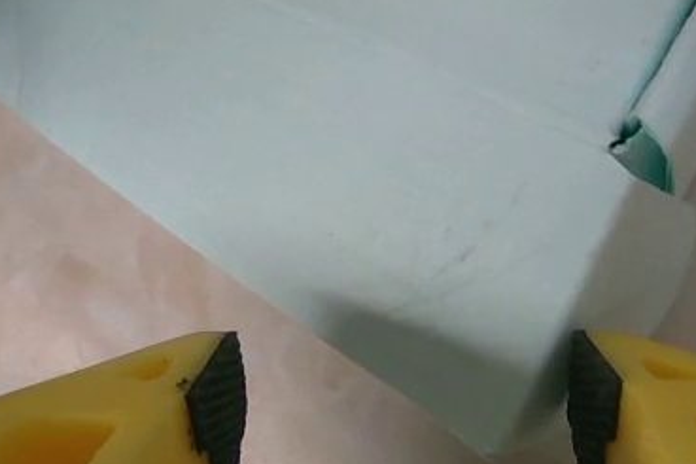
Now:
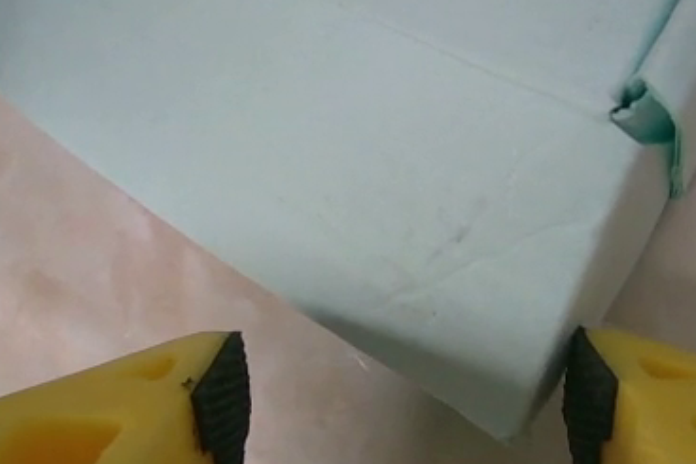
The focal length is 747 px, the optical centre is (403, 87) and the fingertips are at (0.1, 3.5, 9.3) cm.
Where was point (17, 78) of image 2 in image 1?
[36, 92]
